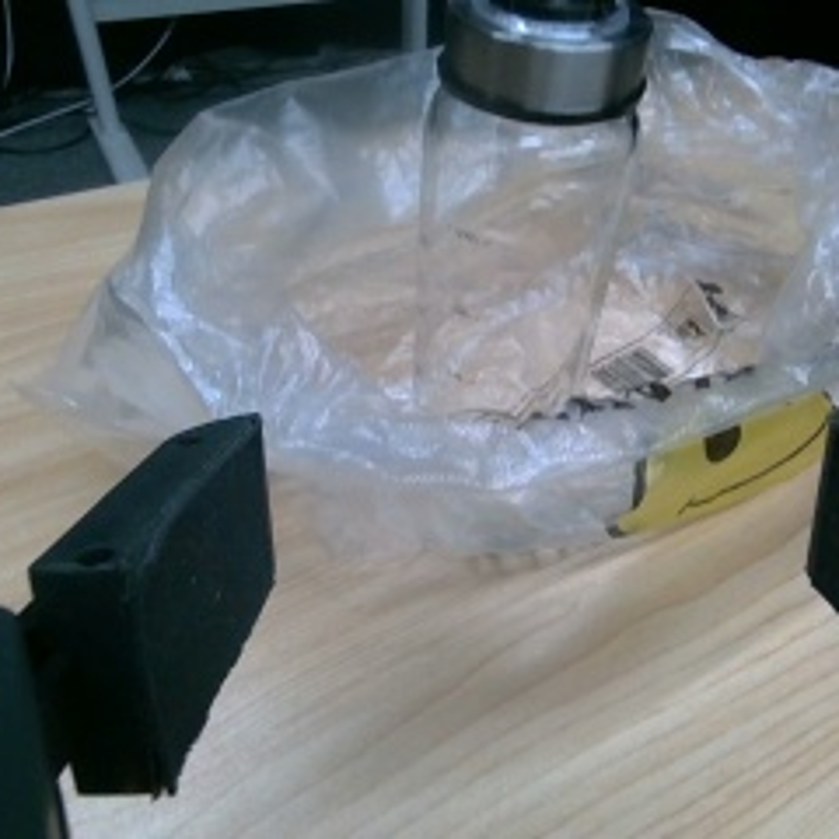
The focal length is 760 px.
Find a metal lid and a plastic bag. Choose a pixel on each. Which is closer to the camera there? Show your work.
Metal lid: at (543, 57), depth ~ 16.7 cm
Plastic bag: at (246, 319), depth ~ 20.8 cm
Comparison: 16.7 < 20.8
Answer: metal lid
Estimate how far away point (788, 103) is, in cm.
32.6
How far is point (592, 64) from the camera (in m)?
0.169
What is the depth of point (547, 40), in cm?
16.7
